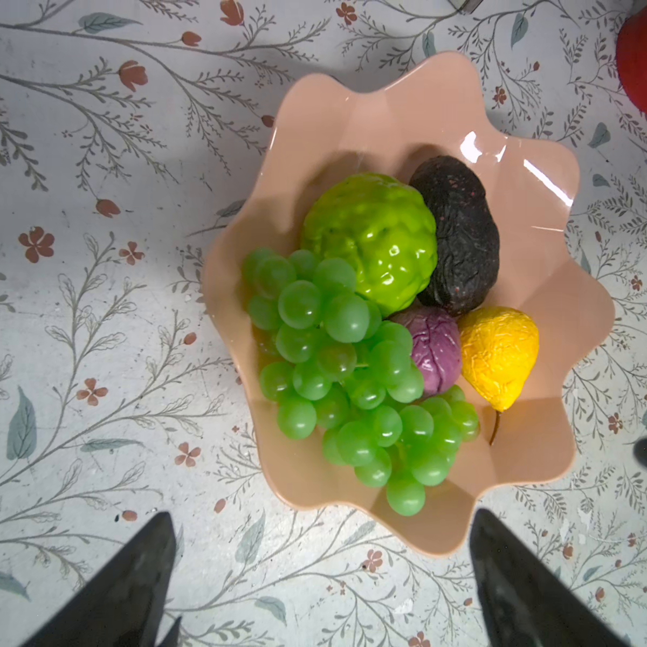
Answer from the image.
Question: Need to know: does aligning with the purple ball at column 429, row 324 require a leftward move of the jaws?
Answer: no

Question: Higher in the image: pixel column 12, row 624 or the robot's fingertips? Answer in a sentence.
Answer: The robot's fingertips are higher in the image.

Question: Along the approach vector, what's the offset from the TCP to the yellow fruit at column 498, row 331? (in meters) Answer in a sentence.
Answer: The gripper's remaining advance to be level with the yellow fruit at column 498, row 331 is 0.129 meters.

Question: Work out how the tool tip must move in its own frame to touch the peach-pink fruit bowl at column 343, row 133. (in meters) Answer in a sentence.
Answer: Move the gripper 0.016 meters right, 0.086 meters up and 0.164 meters forward.

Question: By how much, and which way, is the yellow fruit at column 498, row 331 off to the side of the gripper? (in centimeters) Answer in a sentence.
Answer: To line the gripper up with the yellow fruit at column 498, row 331, it needs to move 10.8 centimeters right.

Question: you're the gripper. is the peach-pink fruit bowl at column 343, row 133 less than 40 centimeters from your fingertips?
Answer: yes

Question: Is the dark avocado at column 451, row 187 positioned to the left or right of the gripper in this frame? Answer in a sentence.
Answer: To grasp the dark avocado at column 451, row 187, the jaws have to slide right.

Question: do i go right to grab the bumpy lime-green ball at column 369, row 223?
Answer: yes

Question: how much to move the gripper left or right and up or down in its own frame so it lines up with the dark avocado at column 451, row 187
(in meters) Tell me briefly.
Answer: Go 0.077 meters right and 0.060 meters up.

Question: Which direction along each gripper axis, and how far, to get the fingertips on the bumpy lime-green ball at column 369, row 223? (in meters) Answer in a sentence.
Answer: The gripper should go 0.025 meters right, 0.050 meters up and 0.113 meters forward.

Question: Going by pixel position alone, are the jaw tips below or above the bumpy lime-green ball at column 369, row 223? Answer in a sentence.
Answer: The jaw tips appear below the bumpy lime-green ball at column 369, row 223 in the photo.

